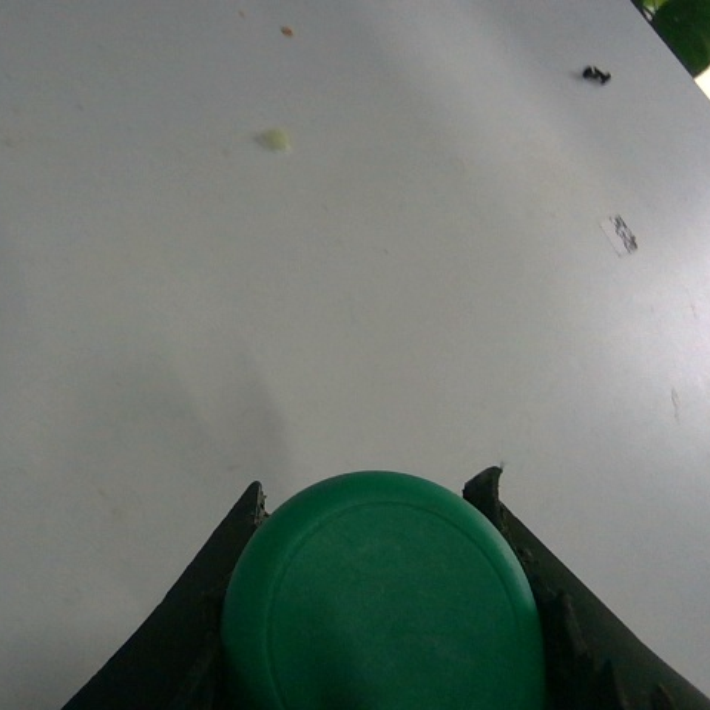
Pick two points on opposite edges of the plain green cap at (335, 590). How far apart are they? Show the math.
True span ≈ 3.7 cm
Opposite edges: (228, 590), (530, 590)
Apparent span = 530 - 228 = 302 px
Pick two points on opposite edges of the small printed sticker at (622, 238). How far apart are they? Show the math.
True span ≈ 2.0 cm
Opposite edges: (610, 218), (631, 253)
Apparent span = sqrt((631 - 610)^2 + (253 - 218)^2) = 41 px
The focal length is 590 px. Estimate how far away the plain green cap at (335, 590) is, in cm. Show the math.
Depth = focal length * true span / apparent span = 590 * 3.7 / 302 = 7.2 cm
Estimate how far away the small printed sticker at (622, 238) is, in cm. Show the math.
Depth = focal length * true span / apparent span = 590 * 2.0 / 41 = 28.8 cm
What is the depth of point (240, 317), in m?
0.175
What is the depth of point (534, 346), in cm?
21.8
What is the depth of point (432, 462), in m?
0.179
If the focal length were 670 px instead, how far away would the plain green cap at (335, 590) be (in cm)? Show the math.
Depth = focal length * true span / apparent span = 670 * 3.7 / 302 = 8.2 cm
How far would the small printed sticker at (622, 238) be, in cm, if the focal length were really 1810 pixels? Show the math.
Depth = focal length * true span / apparent span = 1810 * 2.0 / 41 = 88.3 cm
